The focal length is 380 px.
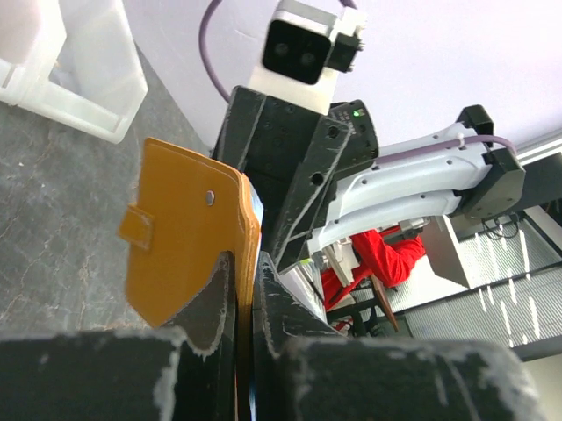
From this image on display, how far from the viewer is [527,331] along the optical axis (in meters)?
3.944

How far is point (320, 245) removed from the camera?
0.480 metres

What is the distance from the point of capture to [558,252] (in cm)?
410.8

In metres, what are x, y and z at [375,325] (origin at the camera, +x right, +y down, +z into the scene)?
(0.955, 1.181, 3.956)

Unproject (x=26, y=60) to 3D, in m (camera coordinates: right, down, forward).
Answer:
(-0.192, -0.114, 0.271)

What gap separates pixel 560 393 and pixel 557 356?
1.089ft

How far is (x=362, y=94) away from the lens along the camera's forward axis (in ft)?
2.372

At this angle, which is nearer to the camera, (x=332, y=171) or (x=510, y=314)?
(x=332, y=171)

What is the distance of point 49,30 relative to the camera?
0.277 m

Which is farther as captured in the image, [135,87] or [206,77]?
[206,77]

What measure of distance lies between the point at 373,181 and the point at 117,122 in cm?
27.5

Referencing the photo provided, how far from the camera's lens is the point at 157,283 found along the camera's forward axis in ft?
0.546

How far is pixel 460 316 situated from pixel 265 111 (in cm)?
472.7

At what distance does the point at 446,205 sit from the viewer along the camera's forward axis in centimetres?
47.3

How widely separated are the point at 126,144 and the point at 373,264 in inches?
50.16

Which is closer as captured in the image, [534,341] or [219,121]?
[219,121]

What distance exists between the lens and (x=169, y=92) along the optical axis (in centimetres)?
69.5
